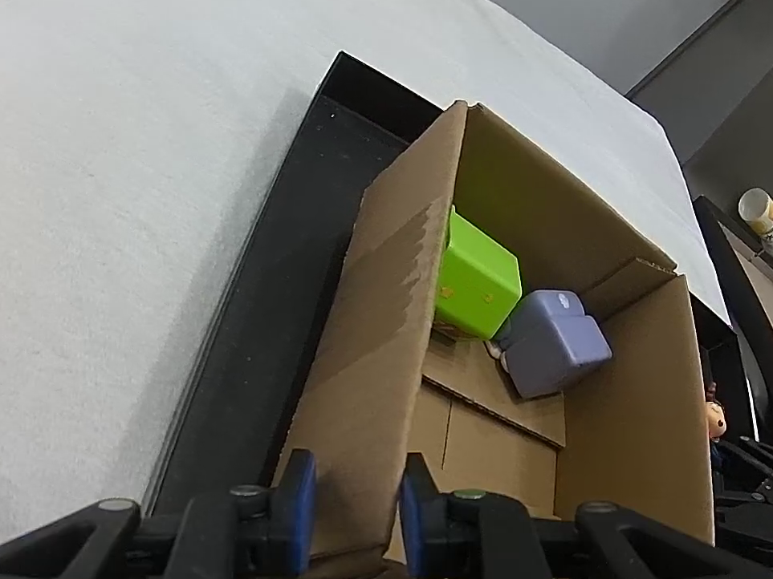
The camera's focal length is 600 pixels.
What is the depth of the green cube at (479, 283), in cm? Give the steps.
Actual span ~ 4.8 cm
Edges: (471, 337), (488, 236)
Span in the image = sqrt((488 - 471)**2 + (337 - 236)**2) = 102 px
Depth = focal length * actual span / span in the image = 600 * 4.8 / 102 = 28.2 cm
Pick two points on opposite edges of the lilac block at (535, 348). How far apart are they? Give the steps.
Actual span ~ 5.5 cm
Edges: (504, 371), (587, 312)
Span in the image = sqrt((587 - 504)**2 + (371 - 312)**2) = 102 px
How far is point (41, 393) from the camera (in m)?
0.198
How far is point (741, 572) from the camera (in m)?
0.065
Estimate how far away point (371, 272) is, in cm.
21.8
